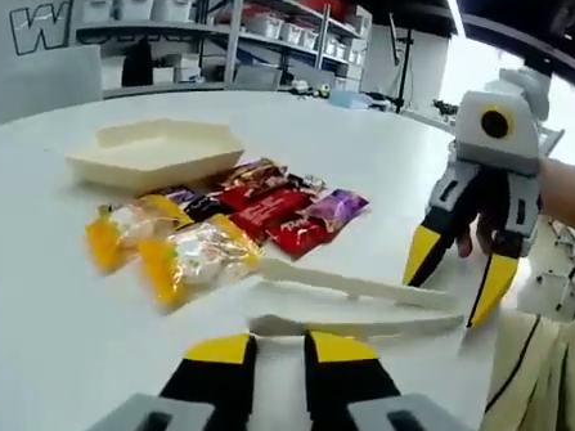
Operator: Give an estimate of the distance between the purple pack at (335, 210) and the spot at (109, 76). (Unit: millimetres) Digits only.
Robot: 2388
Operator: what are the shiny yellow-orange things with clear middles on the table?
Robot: They're individually wrapped snack packets.
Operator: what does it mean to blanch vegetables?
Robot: Boil briefly, then chill in ice water
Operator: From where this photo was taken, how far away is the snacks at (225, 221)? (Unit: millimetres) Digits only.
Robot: 189
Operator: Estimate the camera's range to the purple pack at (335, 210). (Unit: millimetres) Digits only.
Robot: 229
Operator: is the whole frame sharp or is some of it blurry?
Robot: Some of it is blurry, especially the nearest parts at the bottom edge.
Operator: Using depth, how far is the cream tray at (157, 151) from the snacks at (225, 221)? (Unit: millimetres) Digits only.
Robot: 207
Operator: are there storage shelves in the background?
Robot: Yes, there are shelves holding bins along the back of the room.
